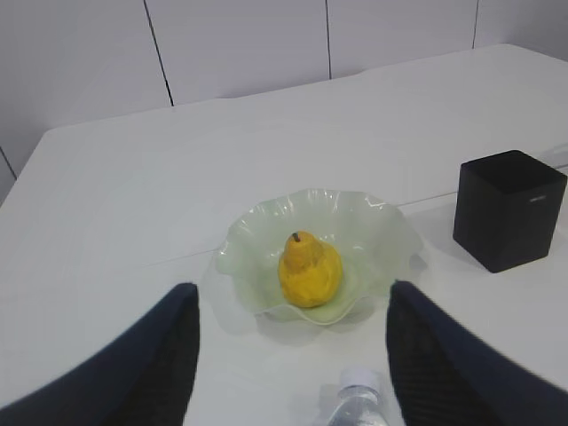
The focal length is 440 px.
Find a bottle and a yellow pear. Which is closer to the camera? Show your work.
Bottle: at (358, 410), depth ≈ 32.3 cm
Yellow pear: at (311, 270), depth ≈ 43.3 cm
Compare the depths: 32.3 < 43.3
Closer: bottle
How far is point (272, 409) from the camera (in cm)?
37.6
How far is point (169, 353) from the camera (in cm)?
9.3
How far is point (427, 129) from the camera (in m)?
0.801
